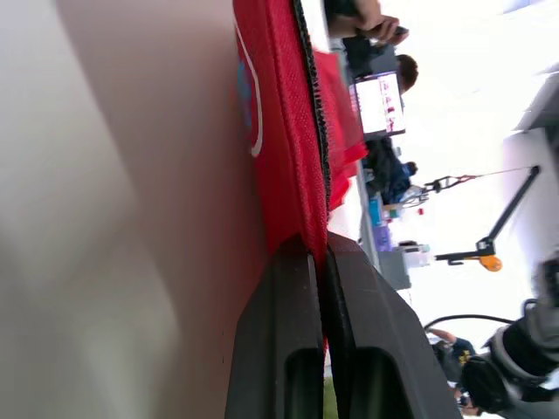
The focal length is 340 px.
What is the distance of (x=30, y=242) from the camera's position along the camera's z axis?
0.07m

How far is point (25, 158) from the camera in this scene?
7.6 cm

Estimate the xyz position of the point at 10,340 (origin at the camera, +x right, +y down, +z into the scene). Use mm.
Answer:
(-55, 25, 69)

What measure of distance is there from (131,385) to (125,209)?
44 mm

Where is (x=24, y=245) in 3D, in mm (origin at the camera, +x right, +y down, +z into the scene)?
(-55, 7, 72)

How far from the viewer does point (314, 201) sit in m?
0.08

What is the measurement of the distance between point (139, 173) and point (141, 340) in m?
0.05

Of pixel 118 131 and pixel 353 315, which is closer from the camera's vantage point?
pixel 353 315

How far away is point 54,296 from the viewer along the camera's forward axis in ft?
0.25

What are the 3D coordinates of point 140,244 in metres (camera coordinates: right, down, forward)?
(-0.039, 0.008, 0.093)

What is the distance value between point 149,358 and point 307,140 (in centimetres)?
6.6

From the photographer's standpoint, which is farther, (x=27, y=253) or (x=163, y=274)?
(x=163, y=274)

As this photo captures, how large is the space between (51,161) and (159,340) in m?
0.05

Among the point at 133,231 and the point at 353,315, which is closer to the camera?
the point at 353,315

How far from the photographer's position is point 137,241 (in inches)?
3.67

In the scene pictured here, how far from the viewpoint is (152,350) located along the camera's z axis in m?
0.09

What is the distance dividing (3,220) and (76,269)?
1.8cm

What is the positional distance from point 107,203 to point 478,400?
42.4 centimetres

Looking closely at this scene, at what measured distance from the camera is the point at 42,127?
8.0cm

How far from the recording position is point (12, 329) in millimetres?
69

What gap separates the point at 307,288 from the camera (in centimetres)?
6.8
